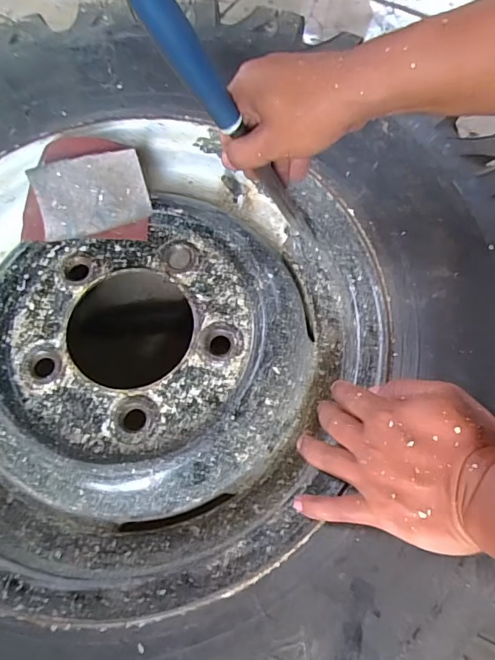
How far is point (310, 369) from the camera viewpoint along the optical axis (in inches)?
16.49

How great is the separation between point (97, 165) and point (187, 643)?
392mm

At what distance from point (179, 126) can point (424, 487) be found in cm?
40.0

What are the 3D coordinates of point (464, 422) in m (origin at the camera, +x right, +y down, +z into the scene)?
(0.134, 0.057, 0.278)

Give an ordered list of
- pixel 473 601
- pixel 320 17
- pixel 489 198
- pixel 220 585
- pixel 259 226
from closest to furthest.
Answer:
pixel 473 601 → pixel 220 585 → pixel 489 198 → pixel 259 226 → pixel 320 17

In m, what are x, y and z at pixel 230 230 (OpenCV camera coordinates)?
(-0.016, -0.094, 0.427)

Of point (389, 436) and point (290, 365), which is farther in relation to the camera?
point (290, 365)

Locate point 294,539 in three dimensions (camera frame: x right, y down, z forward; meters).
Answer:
(0.034, 0.149, 0.320)

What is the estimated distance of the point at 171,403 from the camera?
0.38 meters

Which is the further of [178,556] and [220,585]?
[178,556]

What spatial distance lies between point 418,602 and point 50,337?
351 mm

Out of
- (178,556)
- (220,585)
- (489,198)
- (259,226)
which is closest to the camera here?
(220,585)

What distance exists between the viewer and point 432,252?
0.37 meters

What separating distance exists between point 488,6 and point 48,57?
1.332ft

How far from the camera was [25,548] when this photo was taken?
0.36 m

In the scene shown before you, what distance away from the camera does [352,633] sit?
0.27 metres

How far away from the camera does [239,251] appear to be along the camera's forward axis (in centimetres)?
41.8

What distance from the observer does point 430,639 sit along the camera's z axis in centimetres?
26.9

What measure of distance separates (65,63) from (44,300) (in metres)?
0.24

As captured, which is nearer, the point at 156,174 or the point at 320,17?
the point at 156,174

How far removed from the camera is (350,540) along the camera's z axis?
304mm

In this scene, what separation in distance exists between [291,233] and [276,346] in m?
0.14

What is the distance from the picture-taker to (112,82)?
18.02 inches
